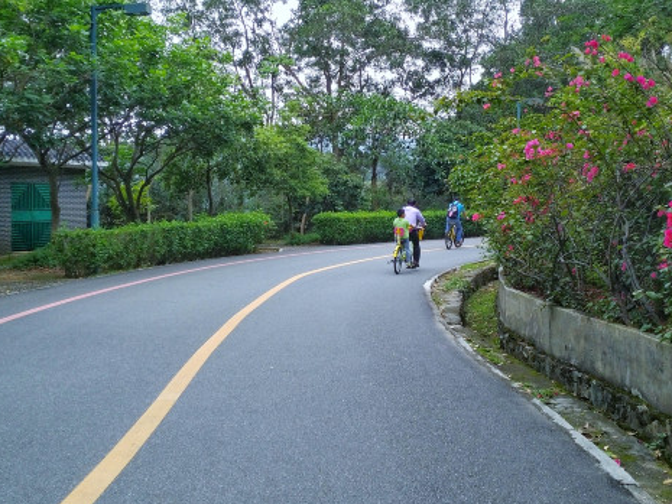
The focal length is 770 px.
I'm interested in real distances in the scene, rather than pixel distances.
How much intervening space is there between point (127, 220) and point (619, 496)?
24.4 m

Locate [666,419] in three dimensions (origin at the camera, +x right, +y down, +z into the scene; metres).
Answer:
(2.10, 1.05, 4.96)

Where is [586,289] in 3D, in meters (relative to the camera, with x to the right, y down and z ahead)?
(2.31, 0.34, 7.12)

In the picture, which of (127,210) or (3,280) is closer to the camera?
(3,280)

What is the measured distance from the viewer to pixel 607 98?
599cm

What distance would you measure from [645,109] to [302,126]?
27.7 m

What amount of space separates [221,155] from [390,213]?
35.7ft

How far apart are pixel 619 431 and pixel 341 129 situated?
3364 centimetres

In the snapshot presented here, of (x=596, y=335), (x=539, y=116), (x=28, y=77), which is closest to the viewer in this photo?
(x=596, y=335)

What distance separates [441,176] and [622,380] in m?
34.1

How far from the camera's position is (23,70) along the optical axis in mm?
17629

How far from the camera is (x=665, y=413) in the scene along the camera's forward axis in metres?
5.01

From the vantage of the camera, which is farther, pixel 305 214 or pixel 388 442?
pixel 305 214

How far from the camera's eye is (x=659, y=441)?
16.6 feet

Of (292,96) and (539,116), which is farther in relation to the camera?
(292,96)

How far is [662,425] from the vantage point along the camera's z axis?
503 cm

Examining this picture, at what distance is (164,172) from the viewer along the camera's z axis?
98.7 feet

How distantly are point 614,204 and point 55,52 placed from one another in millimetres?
15875

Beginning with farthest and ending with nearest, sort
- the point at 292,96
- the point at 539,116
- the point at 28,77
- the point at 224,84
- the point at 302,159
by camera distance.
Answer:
the point at 292,96, the point at 302,159, the point at 224,84, the point at 28,77, the point at 539,116

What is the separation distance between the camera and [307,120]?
125 feet

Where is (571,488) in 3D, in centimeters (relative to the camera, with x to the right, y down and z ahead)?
(130, 129, 435)

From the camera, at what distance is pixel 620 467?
188 inches

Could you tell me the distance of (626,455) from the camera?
5029mm
